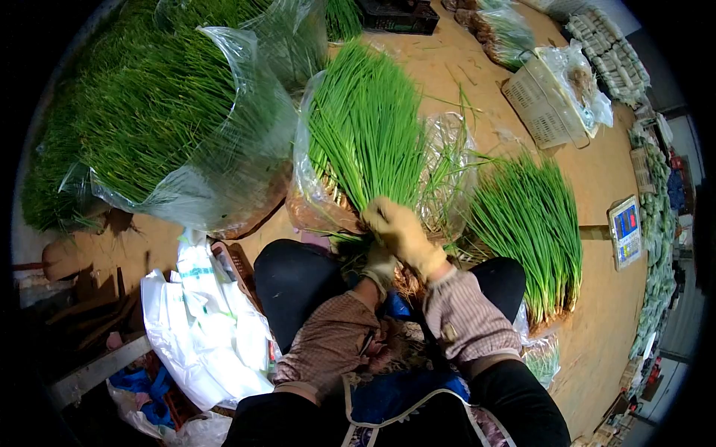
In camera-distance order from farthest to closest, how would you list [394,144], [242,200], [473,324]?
[394,144], [242,200], [473,324]

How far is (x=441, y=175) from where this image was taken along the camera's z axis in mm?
791

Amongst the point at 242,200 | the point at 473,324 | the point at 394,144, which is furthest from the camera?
the point at 394,144

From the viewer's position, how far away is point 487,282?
0.425 meters

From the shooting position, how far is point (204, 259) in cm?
53.5

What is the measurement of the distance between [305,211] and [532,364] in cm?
110.1

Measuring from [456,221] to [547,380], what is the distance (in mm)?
927

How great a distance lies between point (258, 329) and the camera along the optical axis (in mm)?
593

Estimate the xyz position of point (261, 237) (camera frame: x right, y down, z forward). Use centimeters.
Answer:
(-33.9, 0.2, 72.6)

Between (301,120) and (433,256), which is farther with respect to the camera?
(301,120)

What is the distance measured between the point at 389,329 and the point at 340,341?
137mm

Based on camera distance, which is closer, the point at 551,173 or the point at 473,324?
the point at 473,324

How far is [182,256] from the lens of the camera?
0.523 m

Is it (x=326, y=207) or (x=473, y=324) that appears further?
(x=326, y=207)

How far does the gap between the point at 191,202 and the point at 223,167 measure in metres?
0.114

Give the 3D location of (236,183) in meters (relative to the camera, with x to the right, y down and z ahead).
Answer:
(-0.257, -0.111, 0.416)

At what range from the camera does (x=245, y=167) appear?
15.80 inches

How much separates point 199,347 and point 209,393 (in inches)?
6.74

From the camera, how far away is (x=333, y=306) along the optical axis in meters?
0.340

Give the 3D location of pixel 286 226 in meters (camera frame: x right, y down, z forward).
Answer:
(-0.252, -0.037, 0.742)

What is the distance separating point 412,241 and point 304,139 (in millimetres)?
357

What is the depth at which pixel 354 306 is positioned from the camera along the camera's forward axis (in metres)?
0.354

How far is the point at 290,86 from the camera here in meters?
0.570
